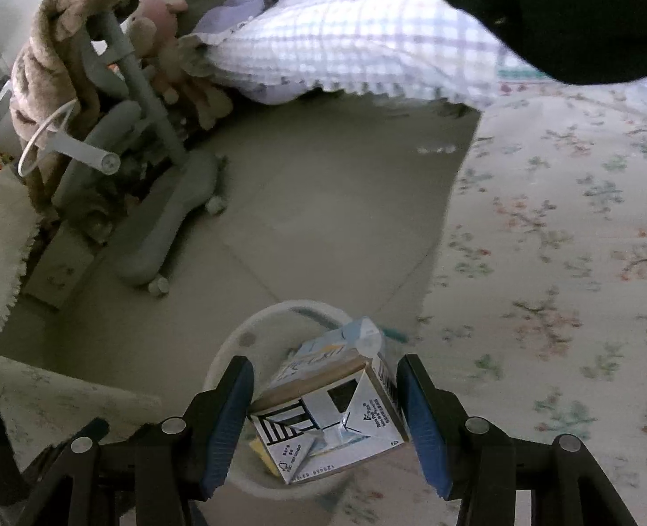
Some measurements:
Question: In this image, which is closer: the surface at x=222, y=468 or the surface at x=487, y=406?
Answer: the surface at x=222, y=468

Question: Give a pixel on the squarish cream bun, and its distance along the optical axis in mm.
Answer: no squarish cream bun in view

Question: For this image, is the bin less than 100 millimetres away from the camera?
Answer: no

